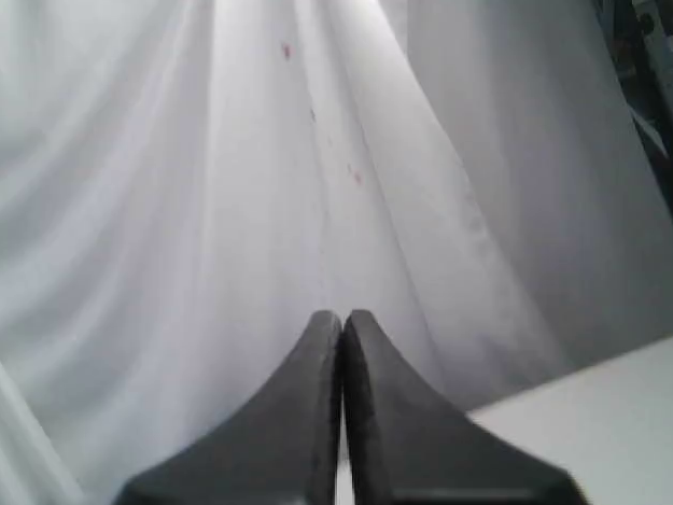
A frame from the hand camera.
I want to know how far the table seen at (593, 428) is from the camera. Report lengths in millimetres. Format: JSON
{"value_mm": 576}
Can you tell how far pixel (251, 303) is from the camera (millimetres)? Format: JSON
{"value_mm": 834}
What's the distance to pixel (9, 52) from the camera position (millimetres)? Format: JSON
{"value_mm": 633}
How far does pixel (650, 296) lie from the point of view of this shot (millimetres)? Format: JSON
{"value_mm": 888}
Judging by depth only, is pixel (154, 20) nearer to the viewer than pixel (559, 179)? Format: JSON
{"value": true}
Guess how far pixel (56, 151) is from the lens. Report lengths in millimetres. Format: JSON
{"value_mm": 740}
